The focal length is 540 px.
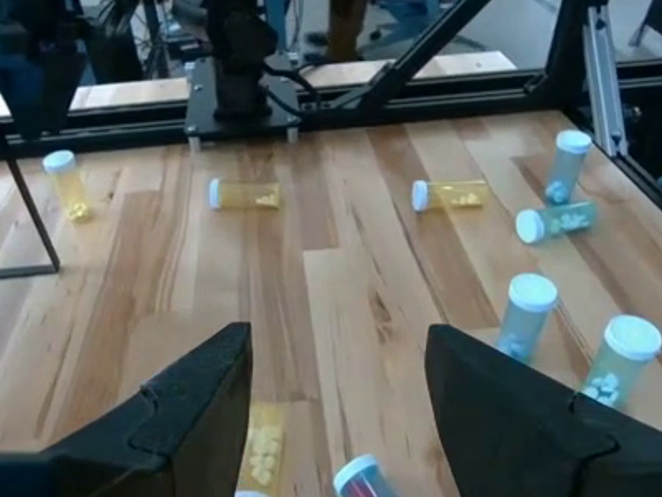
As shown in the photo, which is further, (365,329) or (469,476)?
(365,329)

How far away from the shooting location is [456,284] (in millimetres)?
408

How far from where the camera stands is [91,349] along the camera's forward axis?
0.364 meters

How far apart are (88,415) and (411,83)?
482mm

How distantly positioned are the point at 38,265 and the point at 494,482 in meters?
0.441

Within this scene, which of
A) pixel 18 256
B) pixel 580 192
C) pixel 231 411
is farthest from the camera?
pixel 580 192

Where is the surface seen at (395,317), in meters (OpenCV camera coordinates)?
(0.045, 0.050, 0.384)

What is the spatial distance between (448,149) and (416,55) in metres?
0.100

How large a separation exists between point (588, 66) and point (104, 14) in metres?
1.686

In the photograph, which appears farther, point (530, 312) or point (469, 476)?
point (530, 312)

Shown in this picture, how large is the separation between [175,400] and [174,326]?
32.5 cm

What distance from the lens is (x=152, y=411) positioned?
0.217 feet

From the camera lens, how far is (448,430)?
95mm

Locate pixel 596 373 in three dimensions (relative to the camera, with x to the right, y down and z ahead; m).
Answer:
(0.157, 0.075, 0.324)

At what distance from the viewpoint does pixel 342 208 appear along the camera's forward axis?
0.481 meters

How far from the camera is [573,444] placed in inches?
2.48

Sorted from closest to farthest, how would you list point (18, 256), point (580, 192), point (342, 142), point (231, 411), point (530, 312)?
point (231, 411) < point (530, 312) < point (18, 256) < point (580, 192) < point (342, 142)

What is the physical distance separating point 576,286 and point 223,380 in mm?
382

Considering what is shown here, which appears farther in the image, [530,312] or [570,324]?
[570,324]

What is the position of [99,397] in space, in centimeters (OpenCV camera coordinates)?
(-14.9, 9.6, 33.4)

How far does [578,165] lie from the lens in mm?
458

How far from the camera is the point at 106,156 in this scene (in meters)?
0.563

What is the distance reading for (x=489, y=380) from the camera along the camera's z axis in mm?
81
